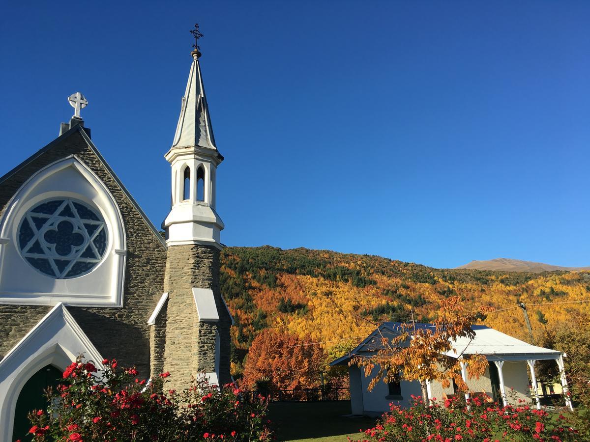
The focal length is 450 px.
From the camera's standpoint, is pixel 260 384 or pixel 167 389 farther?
pixel 260 384

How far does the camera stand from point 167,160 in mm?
15414

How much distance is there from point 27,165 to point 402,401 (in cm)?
1691

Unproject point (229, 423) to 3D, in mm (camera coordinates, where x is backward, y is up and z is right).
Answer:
(-8750, -3948, -1271)

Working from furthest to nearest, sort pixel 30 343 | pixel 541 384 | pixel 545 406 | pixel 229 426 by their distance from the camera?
1. pixel 541 384
2. pixel 545 406
3. pixel 30 343
4. pixel 229 426

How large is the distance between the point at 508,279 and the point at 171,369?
7770 centimetres

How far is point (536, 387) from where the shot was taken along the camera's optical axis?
63.1ft

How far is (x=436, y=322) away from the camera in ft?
40.1

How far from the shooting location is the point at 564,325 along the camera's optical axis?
94.6ft

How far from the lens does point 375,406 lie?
20281mm

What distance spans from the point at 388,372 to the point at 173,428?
7.24 meters

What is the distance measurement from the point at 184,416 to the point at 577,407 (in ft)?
23.4

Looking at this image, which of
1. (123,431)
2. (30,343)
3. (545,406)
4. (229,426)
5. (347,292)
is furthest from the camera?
(347,292)

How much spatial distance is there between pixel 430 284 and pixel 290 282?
2320 centimetres

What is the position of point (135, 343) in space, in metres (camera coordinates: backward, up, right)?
(-12.90, -3.53, -4.58)

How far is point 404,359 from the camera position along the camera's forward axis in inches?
470

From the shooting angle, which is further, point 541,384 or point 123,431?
point 541,384

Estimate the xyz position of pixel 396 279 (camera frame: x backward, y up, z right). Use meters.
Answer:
(-76.88, -9.99, 17.32)

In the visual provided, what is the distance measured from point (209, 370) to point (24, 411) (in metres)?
4.47

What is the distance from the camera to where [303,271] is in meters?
77.3

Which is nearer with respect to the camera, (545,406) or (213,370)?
(213,370)

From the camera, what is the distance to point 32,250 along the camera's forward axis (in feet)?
40.6

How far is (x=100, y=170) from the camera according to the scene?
13867 mm
